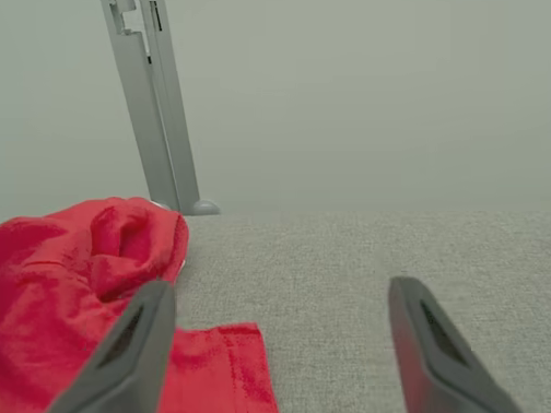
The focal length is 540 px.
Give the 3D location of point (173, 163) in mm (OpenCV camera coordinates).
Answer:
(-139, -58, 736)

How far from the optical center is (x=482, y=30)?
629 millimetres

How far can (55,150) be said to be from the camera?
2.437ft

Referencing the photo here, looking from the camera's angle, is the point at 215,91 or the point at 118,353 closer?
the point at 118,353

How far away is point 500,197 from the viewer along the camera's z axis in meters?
0.714

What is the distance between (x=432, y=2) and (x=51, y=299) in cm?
53.6

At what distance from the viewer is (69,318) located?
25.0 cm

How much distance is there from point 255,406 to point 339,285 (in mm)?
105

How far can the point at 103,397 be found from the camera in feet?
0.258

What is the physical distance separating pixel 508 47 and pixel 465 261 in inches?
15.74

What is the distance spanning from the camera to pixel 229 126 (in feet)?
2.317

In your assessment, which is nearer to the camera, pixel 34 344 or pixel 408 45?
pixel 34 344

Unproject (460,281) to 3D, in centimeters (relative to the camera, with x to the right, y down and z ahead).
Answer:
(10.6, 4.3, 31.0)

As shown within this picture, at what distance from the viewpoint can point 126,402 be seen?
0.081 m

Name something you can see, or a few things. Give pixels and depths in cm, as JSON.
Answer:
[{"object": "garment", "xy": [21, 298], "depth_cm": 25.1}]

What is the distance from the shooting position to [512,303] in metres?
0.289

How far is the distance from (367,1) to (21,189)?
0.534m

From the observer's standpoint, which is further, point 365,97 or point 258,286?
point 365,97
